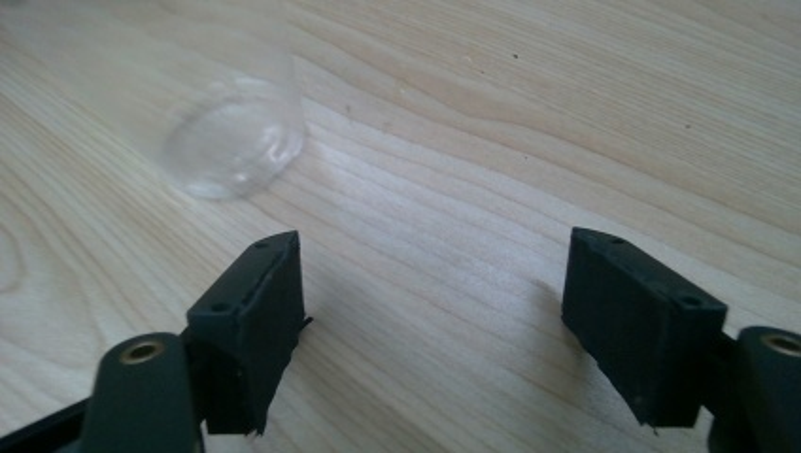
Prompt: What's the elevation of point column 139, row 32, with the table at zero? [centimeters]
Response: 0.0 cm

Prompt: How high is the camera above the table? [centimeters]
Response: 10.3 cm

